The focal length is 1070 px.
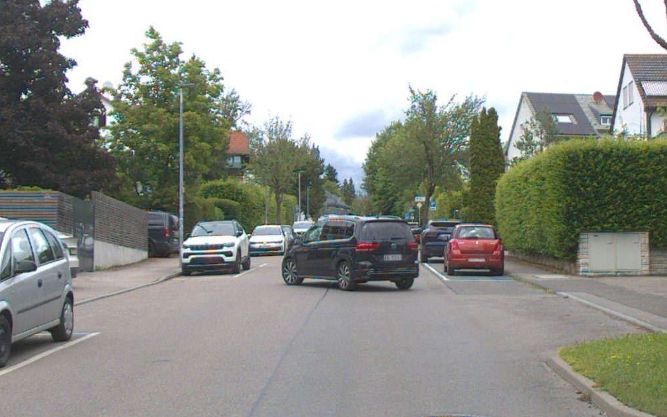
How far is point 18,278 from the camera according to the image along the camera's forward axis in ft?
42.5

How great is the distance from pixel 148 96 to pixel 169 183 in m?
4.86

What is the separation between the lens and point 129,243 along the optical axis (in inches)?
1598

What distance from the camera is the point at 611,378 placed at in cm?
935

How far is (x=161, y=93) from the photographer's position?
55168 millimetres

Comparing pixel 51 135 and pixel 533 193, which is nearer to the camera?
pixel 533 193

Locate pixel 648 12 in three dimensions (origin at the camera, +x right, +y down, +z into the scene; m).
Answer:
(3.01, -1.78, 10.01)

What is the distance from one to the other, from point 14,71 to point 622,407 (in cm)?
4606

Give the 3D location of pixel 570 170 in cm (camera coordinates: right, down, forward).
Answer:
(681, -104, 3038)

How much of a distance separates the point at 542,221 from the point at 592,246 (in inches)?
114

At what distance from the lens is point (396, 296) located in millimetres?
22704

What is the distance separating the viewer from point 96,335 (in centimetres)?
1585

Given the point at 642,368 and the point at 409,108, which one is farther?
the point at 409,108

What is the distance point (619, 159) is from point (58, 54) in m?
27.4

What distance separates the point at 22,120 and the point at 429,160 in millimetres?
23316

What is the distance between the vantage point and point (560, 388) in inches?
386

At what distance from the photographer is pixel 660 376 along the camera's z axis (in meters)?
9.40

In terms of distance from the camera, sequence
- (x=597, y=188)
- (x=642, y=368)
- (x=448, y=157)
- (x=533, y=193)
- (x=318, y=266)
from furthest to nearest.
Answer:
(x=448, y=157)
(x=533, y=193)
(x=597, y=188)
(x=318, y=266)
(x=642, y=368)

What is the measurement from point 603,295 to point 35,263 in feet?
40.3

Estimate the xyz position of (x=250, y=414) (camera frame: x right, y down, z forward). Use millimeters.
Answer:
(-673, 1606, 8807)

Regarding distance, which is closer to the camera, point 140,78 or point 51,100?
point 51,100

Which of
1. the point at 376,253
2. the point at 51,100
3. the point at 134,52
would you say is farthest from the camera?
the point at 134,52

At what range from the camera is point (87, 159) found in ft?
165
